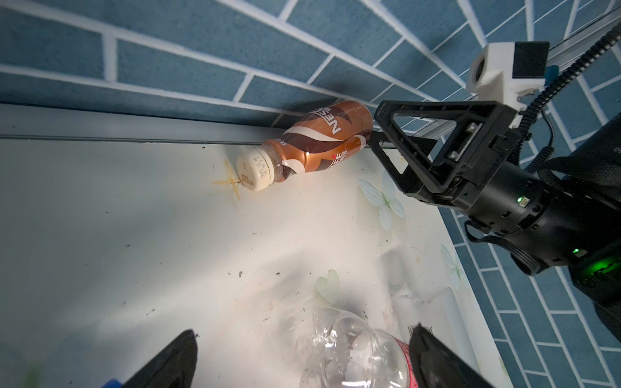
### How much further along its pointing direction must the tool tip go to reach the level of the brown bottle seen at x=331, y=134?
About 6.3 inches along the axis.

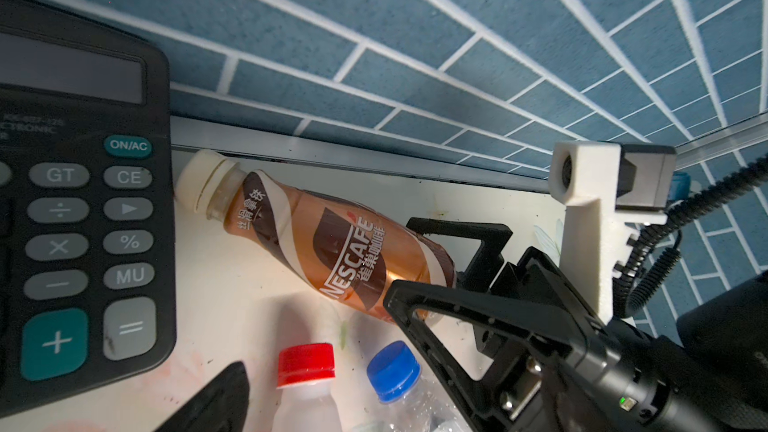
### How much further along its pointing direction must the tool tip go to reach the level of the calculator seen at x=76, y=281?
About 1.4 inches along the axis.

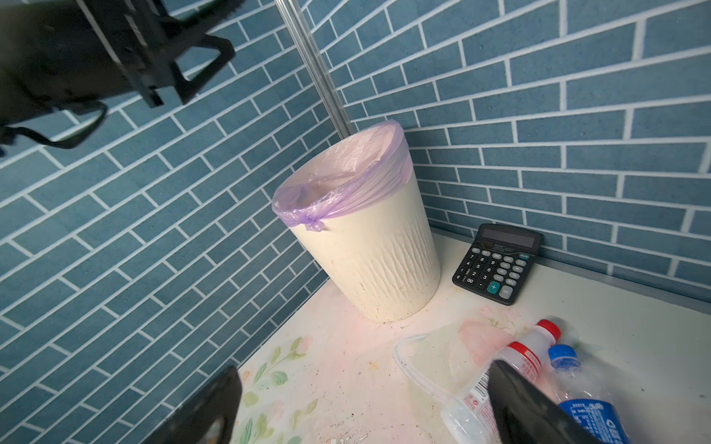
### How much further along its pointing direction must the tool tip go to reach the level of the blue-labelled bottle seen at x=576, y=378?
About 5.8 inches along the axis.

